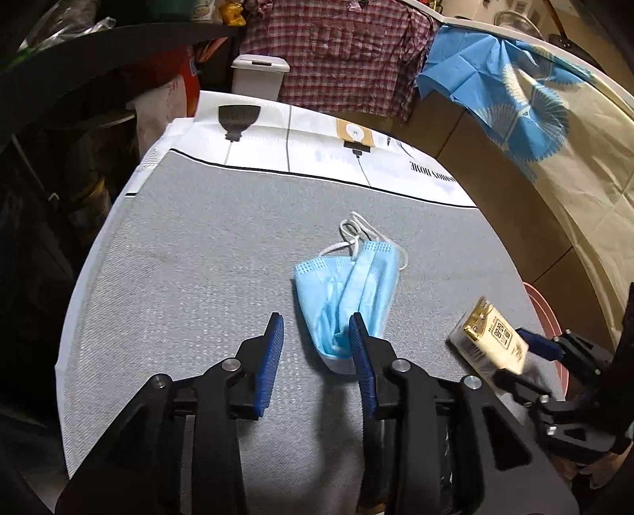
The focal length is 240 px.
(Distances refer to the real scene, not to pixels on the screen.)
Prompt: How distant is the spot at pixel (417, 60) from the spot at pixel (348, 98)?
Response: Around 0.379 m

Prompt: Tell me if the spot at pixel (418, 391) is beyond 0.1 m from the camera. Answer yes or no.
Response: No

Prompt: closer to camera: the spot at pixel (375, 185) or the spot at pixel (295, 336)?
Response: The spot at pixel (295, 336)

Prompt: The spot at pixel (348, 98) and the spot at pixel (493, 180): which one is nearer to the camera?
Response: The spot at pixel (493, 180)

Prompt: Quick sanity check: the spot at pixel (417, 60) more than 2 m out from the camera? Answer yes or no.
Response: No

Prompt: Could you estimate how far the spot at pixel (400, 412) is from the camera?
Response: Around 0.061 m

